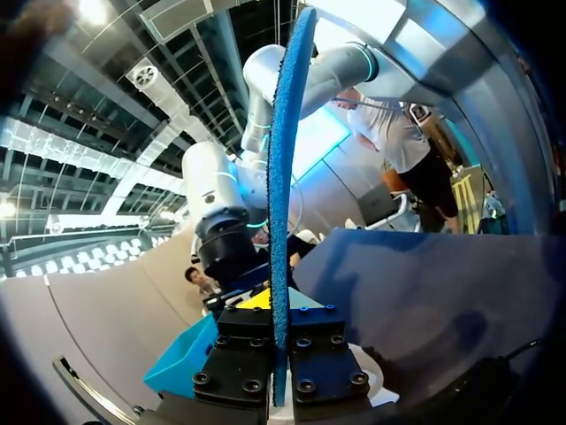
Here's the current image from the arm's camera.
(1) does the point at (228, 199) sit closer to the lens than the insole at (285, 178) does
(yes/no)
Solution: no
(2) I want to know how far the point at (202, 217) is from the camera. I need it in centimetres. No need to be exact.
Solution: Maybe 25 centimetres.
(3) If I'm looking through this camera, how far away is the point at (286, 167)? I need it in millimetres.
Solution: It's roughly 62 millimetres from the lens.
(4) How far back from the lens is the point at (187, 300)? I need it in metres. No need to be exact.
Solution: Around 2.12 metres.
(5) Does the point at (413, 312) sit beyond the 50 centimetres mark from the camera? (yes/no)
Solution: no
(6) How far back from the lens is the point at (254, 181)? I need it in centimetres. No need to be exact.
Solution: 37 centimetres.
